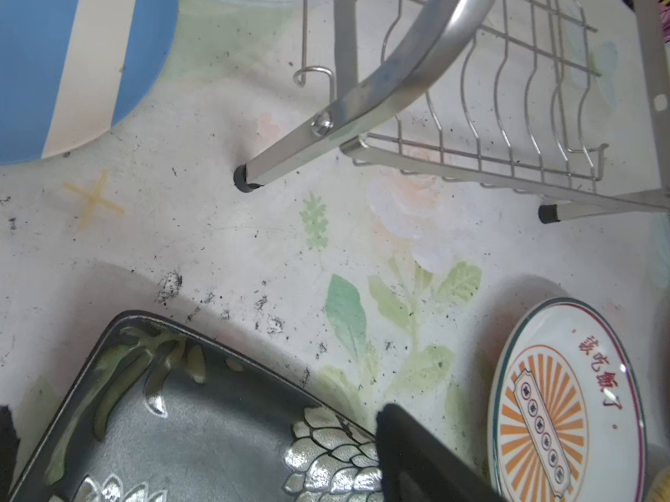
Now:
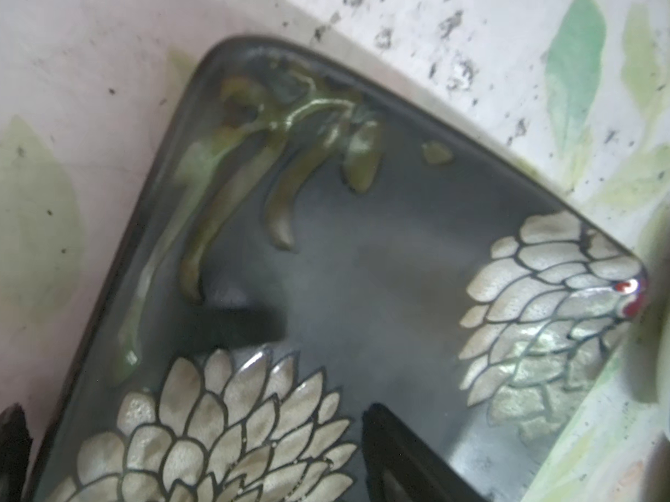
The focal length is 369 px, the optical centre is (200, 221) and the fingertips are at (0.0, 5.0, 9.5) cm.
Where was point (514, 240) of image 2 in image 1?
[305, 424]
